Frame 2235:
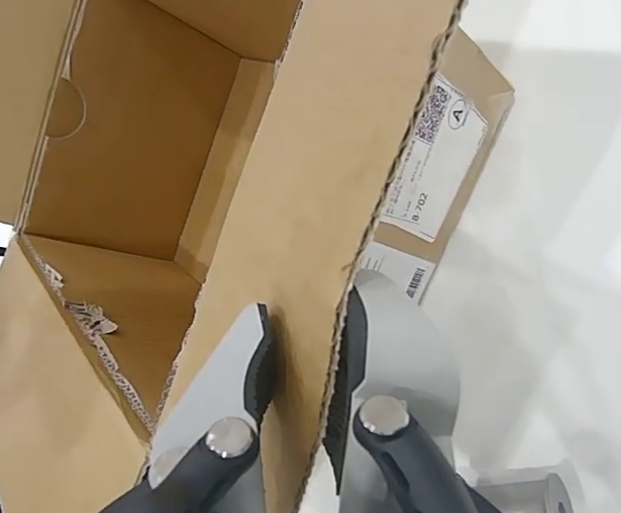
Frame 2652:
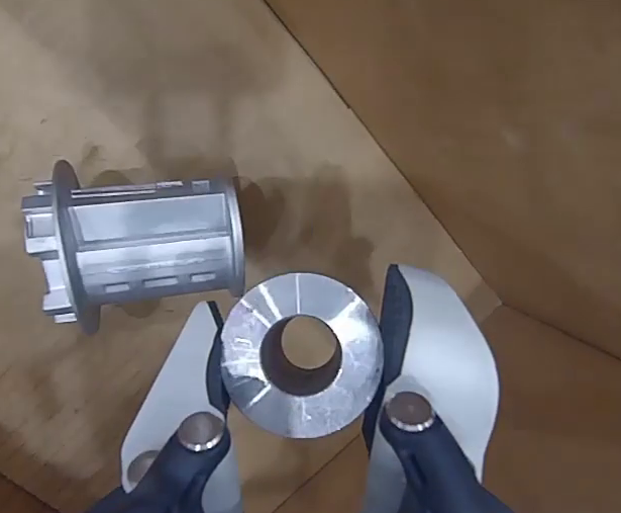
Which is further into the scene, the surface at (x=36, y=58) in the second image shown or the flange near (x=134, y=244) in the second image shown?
The surface at (x=36, y=58) in the second image shown
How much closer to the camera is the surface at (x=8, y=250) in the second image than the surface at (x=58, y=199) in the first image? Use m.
0.271 metres
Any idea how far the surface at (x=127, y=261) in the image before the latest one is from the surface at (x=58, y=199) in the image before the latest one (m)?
Around 0.087 metres
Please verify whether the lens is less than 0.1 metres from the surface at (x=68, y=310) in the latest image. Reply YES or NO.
NO
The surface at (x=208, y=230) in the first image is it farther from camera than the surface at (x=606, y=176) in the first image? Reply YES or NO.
YES
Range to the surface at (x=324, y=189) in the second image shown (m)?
Around 0.217 metres
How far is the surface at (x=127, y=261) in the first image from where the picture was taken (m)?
Around 0.499 metres
